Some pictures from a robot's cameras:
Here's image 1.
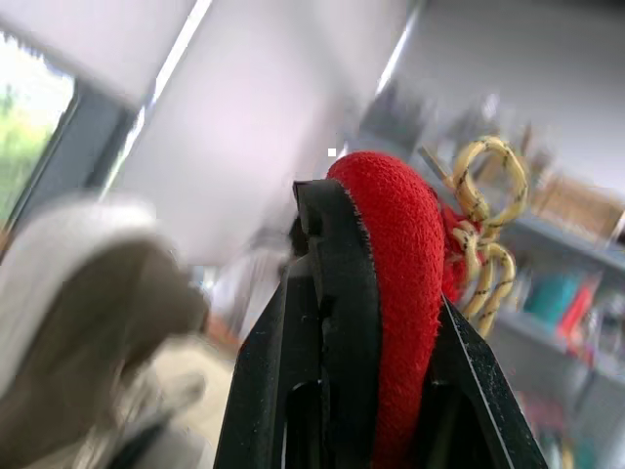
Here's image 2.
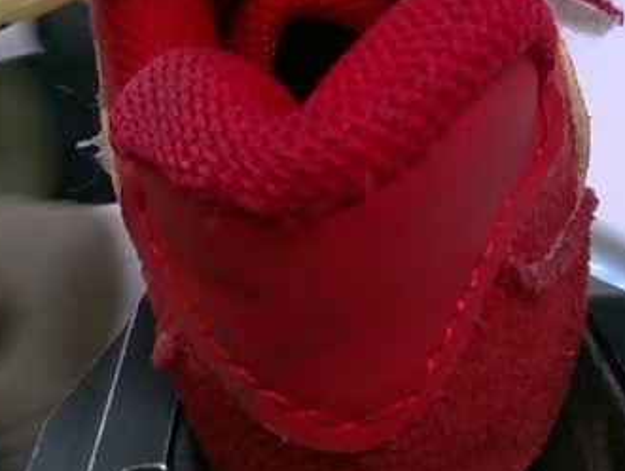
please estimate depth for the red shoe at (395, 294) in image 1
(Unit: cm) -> 6.1 centimeters
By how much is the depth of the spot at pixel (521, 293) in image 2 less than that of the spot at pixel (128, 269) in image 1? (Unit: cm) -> 17.1 centimeters
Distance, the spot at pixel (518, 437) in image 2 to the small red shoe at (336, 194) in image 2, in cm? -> 3.2 centimeters
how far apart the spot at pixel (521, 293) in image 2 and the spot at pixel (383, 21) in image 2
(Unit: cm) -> 2.5 centimeters
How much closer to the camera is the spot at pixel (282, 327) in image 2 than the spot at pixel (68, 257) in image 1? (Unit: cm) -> 17.0 centimeters
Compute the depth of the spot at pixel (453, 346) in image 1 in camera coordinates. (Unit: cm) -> 6.5 centimeters
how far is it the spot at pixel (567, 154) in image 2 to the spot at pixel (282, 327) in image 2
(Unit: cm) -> 2.8 centimeters
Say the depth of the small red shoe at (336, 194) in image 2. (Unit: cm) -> 5.5 centimeters
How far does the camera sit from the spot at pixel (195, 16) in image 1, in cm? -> 111.9 centimeters
